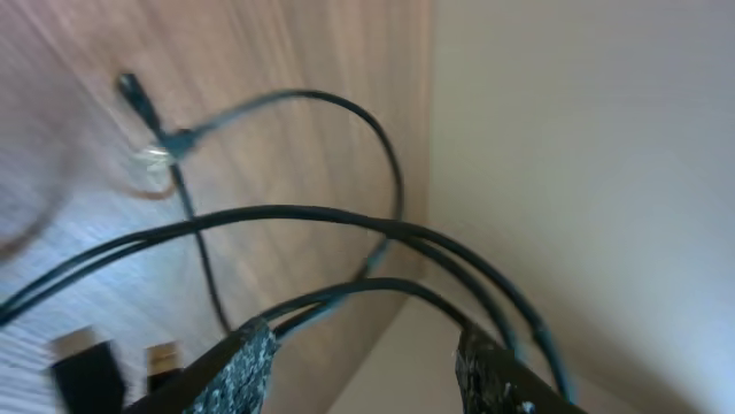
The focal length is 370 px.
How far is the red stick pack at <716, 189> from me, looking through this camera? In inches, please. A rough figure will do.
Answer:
No red stick pack in view, so I can't say.
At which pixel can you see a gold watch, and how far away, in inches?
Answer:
There isn't a gold watch in this view.
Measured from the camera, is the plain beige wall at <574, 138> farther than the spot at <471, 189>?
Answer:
Nope.
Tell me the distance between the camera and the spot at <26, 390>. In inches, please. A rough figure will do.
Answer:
Along the camera's viewing axis, the spot at <26, 390> is 10 inches out.
